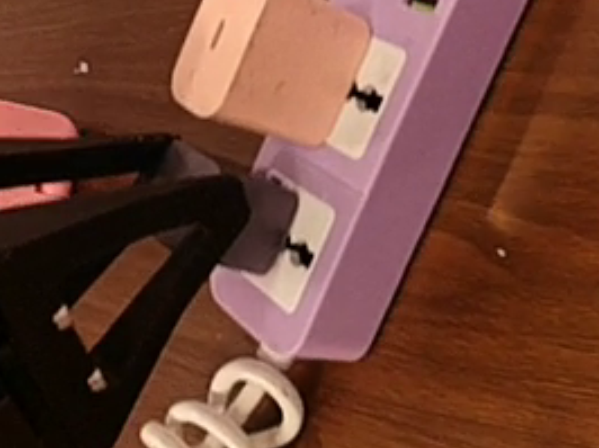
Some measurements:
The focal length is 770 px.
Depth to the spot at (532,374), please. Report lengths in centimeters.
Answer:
20.7 centimetres
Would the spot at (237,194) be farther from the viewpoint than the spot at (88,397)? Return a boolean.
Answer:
True
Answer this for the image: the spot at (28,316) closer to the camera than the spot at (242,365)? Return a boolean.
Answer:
True
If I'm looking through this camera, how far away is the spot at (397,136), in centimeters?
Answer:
20.8 centimetres
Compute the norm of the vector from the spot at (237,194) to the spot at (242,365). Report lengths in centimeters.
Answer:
6.4 centimetres
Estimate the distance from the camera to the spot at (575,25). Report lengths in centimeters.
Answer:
20.8 centimetres
